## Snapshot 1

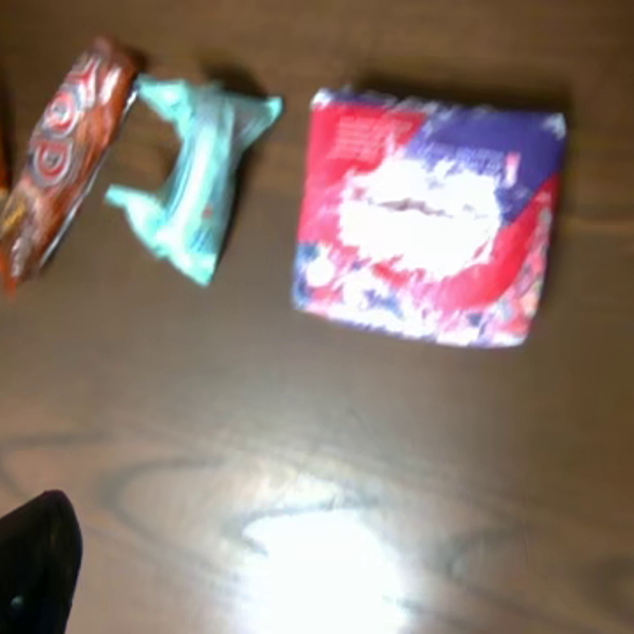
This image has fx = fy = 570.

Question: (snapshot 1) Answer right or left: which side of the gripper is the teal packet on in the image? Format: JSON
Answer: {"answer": "left"}

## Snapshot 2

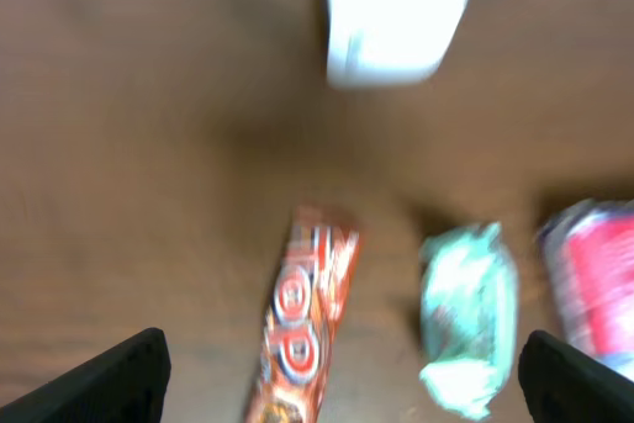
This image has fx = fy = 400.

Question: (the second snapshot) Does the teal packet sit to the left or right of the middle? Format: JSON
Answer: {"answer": "right"}

